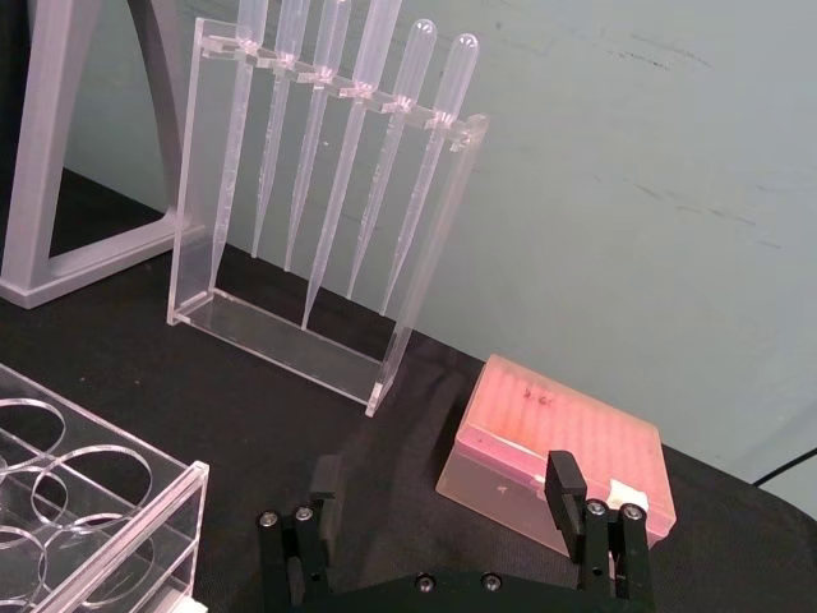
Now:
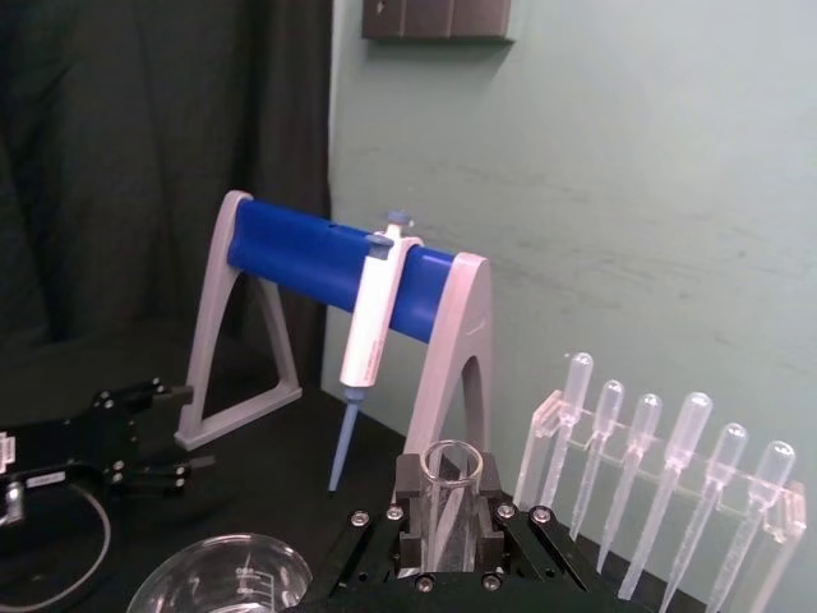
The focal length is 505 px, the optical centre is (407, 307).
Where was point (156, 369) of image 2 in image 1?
out of view
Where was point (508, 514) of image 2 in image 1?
on the gripper
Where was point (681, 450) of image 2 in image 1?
[368, 65]
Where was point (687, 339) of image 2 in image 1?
hidden
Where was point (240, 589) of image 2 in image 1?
out of view
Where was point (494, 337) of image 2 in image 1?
[251, 123]
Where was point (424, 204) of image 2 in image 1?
out of view
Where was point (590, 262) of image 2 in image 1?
[355, 29]
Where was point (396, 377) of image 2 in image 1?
[138, 177]
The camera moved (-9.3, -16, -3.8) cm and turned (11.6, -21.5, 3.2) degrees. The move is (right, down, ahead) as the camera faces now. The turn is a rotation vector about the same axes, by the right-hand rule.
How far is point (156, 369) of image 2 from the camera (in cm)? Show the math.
Match in image 1: out of view, so can't triangulate
Estimated depth ≈ 70.9 cm
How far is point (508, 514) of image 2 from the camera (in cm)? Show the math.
Match in image 1: it moves with the camera, so can't triangulate
Estimated depth ≈ 13.4 cm
